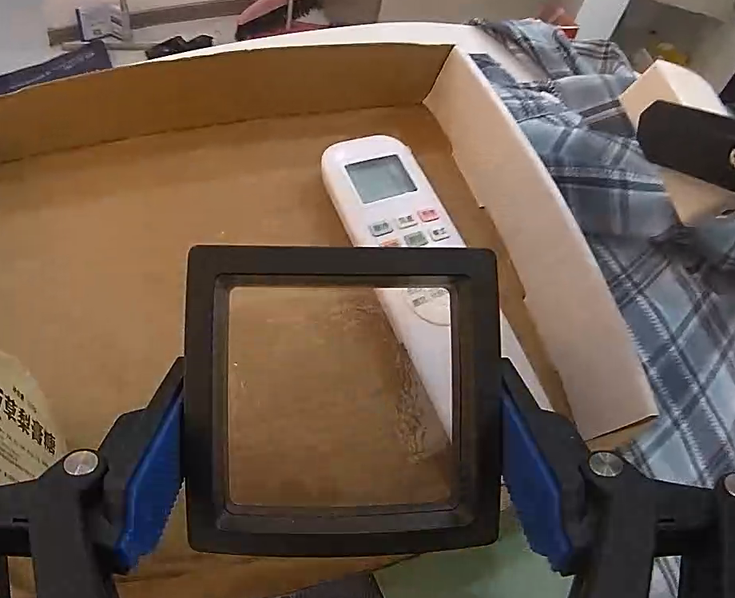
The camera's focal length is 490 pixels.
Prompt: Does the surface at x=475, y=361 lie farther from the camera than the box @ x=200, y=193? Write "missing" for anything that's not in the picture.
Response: No

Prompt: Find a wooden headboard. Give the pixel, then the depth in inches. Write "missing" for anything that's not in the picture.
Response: missing

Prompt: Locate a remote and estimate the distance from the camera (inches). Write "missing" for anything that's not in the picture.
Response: x=382, y=193, 7.3 in

